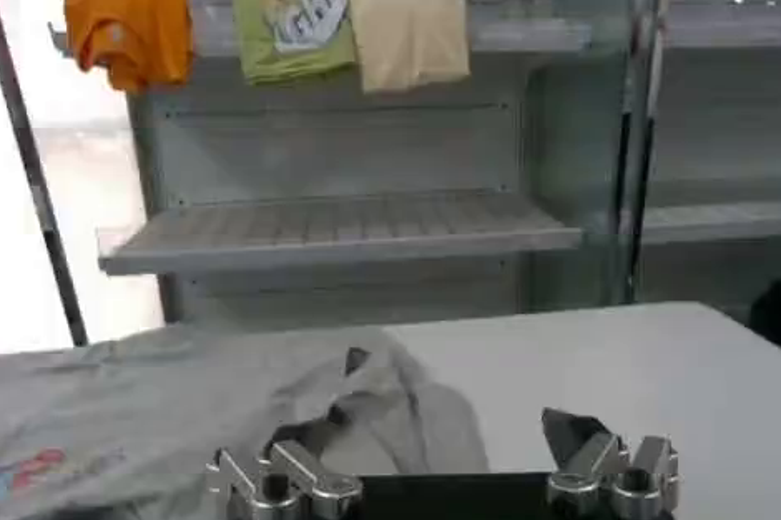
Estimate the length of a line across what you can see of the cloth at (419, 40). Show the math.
Actual span: about 18.6 cm
Edge pixels: (356, 44), (465, 38)
Apparent span = sqrt((465 - 356)^2 + (44 - 38)^2) = 109 px
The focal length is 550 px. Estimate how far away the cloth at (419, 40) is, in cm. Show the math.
Distance from the camera = focal length * actual span / apparent span = 550 * 18.6 / 109 = 93.9 cm
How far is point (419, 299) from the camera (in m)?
1.456
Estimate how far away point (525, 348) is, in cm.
48.1
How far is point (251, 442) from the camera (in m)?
0.360
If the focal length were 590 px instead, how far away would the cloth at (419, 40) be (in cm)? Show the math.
Distance from the camera = focal length * actual span / apparent span = 590 * 18.6 / 109 = 100.7 cm
